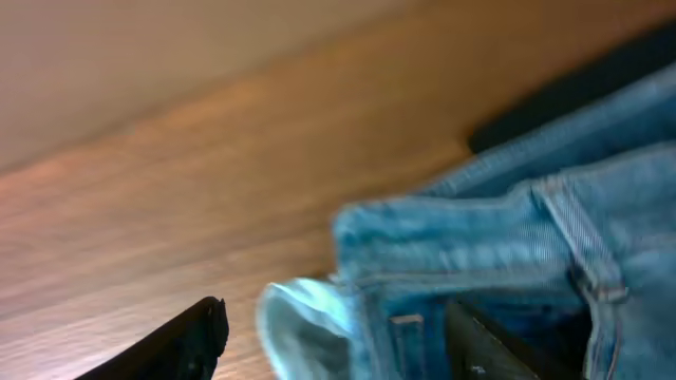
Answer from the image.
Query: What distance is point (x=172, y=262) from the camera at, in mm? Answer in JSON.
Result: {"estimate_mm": 191}
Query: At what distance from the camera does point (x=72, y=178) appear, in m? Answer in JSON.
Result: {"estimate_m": 0.221}
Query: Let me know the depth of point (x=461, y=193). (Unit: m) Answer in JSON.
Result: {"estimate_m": 0.167}
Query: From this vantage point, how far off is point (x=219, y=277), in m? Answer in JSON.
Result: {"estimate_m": 0.185}
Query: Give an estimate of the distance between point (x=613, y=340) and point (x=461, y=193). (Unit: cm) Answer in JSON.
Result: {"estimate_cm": 7.9}
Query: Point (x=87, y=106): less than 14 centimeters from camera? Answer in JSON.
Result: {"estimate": false}
